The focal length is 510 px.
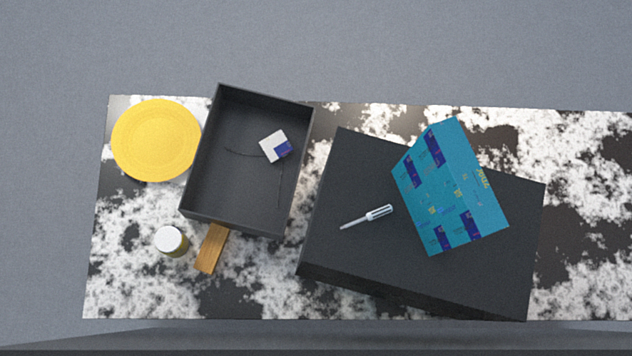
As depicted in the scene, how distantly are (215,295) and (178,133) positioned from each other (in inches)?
19.97

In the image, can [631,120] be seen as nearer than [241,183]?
No

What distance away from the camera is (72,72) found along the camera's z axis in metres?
2.57

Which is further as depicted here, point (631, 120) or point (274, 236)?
point (631, 120)

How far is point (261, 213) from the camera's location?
1.53m

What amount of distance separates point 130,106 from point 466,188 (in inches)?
45.25

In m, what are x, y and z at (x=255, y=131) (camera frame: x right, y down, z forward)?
(-0.190, -0.146, 1.595)

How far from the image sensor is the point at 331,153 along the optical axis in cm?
114.0

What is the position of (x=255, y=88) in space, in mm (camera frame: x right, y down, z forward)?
(-316, -466, 2620)

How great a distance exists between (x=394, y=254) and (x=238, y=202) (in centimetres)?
60.5

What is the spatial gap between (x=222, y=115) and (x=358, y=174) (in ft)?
2.09

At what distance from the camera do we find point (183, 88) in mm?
2591

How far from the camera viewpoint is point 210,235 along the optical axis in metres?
1.46

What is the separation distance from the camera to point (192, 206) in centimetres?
151.9

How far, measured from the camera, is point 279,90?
2627 mm

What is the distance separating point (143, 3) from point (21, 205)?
1.20m

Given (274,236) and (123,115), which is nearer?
(274,236)

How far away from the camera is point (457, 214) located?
0.87 m

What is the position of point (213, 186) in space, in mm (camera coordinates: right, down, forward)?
(-312, 26, 1539)

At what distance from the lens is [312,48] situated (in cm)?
270.4

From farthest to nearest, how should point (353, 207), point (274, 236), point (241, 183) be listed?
point (241, 183) > point (274, 236) > point (353, 207)

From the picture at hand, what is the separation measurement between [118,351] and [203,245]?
53.4cm

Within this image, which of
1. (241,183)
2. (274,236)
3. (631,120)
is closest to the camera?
(274,236)
